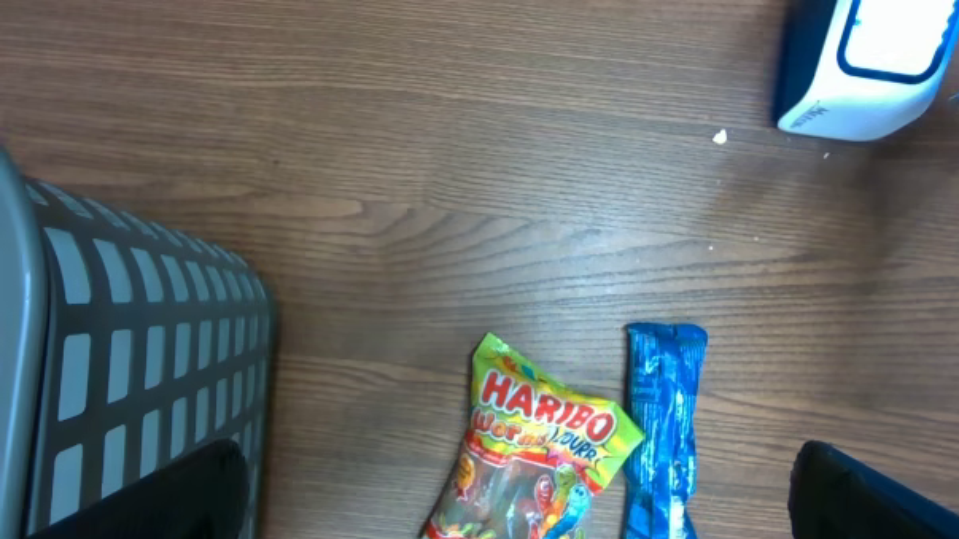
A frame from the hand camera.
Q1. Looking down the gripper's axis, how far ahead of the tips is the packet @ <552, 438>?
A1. Around 21.8 cm forward.

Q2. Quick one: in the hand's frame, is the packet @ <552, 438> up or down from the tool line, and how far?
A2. It's 19.0 cm down in the gripper's frame.

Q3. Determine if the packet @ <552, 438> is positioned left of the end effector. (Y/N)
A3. N

